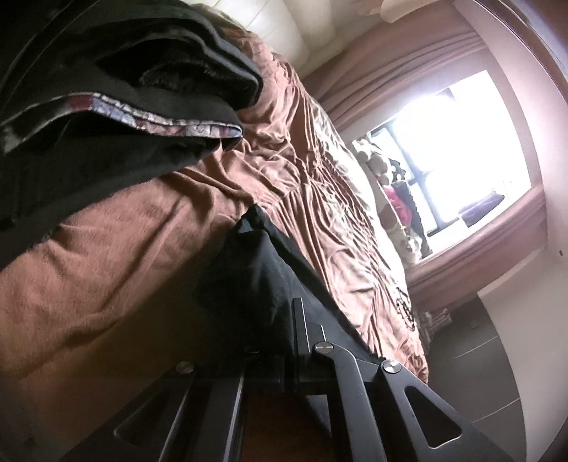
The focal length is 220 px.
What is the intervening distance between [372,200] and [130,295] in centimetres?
128.7

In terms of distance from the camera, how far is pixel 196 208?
0.225m

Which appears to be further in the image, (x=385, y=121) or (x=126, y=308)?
(x=385, y=121)

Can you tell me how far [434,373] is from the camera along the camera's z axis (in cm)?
132.1

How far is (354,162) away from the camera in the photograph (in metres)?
1.223

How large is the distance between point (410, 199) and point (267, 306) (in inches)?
78.50

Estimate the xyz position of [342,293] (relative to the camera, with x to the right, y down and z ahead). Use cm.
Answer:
(11.6, 9.9, 42.7)

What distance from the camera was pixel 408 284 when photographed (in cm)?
159.8

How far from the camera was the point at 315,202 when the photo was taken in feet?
1.755

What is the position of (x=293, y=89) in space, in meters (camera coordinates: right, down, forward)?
(0.029, -0.531, 0.602)

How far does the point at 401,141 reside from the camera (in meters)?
1.969

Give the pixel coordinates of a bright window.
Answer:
[462, 142]

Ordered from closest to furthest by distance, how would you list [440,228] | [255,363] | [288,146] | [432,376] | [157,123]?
[255,363]
[157,123]
[288,146]
[432,376]
[440,228]

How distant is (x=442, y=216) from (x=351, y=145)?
1.699 m

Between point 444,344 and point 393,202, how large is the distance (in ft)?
4.664

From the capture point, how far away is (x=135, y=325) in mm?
115

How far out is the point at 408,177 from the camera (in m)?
2.125

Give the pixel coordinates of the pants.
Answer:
[256, 270]

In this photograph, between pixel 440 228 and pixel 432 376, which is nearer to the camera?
pixel 432 376
